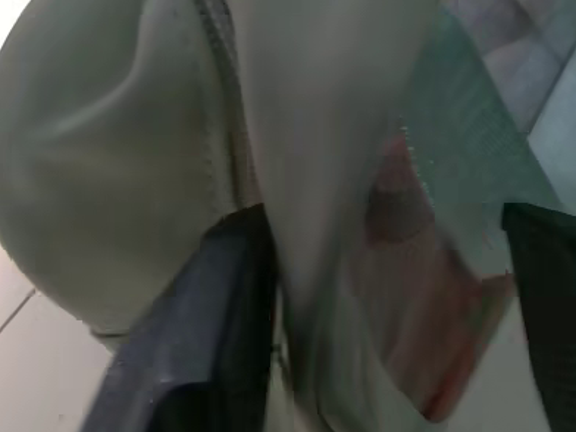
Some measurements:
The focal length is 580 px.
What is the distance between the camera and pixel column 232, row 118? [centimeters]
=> I'd say 9.5 cm.
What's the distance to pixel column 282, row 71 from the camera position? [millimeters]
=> 76 mm.
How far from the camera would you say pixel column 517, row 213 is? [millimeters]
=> It's 95 mm away.
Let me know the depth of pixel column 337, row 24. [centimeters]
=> Somewhere near 7.2 cm.
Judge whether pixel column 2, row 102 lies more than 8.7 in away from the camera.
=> no
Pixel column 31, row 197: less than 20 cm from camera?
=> yes
